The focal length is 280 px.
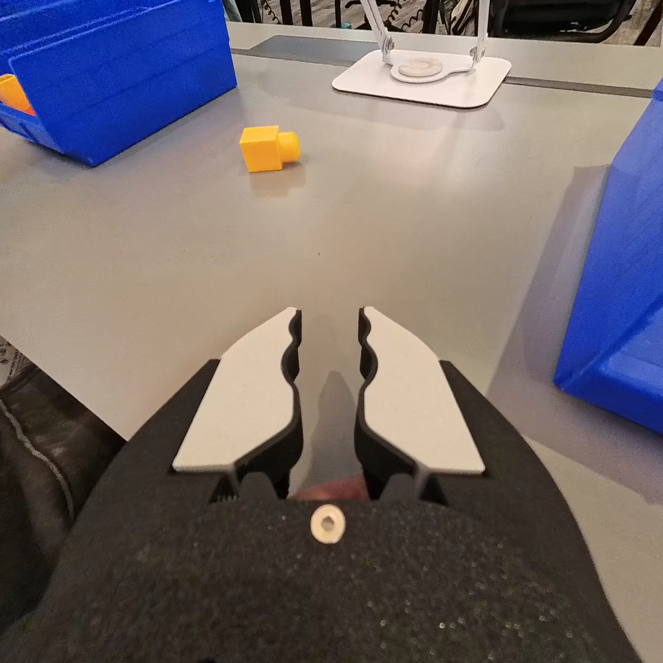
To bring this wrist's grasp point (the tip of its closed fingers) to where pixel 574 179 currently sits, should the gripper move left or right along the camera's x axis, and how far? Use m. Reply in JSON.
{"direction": "right", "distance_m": 0.230}

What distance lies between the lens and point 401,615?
40 mm

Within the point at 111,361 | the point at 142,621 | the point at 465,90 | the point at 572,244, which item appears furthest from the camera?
the point at 465,90

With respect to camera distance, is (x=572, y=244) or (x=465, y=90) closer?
(x=572, y=244)

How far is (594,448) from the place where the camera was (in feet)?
0.479

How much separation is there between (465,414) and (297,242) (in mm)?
211

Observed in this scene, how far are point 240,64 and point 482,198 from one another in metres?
0.533

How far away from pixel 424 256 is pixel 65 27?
0.619 m

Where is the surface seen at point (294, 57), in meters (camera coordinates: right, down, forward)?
(-0.067, -0.496, 0.503)

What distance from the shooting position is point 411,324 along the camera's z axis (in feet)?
0.640

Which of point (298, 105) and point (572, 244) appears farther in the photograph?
point (298, 105)

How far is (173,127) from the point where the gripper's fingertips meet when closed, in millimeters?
432

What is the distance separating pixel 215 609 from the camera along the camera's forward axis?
0.131ft

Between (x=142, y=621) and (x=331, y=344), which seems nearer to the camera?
(x=142, y=621)

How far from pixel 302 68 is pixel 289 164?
0.972 feet

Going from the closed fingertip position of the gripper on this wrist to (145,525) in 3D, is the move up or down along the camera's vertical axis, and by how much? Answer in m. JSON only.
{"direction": "down", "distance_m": 0.046}

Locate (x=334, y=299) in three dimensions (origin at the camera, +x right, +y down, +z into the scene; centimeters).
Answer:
(0.3, -2.5, 21.2)

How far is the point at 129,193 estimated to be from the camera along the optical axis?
0.311 m

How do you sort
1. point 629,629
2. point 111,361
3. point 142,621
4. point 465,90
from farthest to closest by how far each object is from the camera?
1. point 465,90
2. point 111,361
3. point 629,629
4. point 142,621

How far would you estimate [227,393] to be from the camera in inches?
3.15

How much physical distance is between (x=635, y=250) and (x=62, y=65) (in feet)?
1.635

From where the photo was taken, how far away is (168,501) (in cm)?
5.6

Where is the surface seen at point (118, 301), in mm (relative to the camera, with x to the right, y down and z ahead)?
(-175, -25, 228)

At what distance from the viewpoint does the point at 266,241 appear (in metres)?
0.252

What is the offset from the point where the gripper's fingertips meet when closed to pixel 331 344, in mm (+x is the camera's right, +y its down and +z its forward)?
(1, 19, 48)

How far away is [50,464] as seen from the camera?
197 mm

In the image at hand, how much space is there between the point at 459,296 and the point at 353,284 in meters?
0.079
